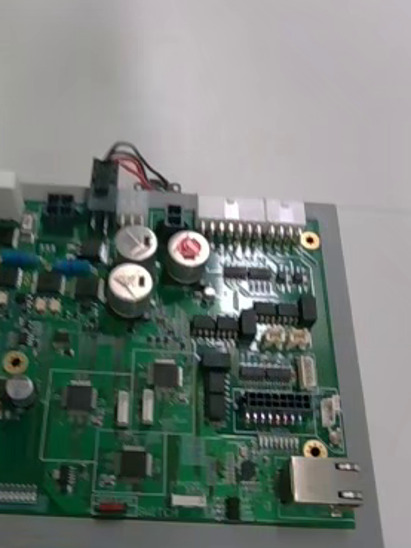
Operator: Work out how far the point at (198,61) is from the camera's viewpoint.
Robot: Roughly 55.9 centimetres.
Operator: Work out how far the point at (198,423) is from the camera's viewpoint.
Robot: Roughly 22.2 centimetres.
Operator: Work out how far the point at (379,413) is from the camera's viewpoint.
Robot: Roughly 38.9 centimetres.
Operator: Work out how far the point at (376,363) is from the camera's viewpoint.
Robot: Roughly 40.9 centimetres.
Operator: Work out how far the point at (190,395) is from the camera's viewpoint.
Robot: Roughly 22.8 centimetres.
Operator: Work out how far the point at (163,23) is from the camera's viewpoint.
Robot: Roughly 58.4 centimetres.
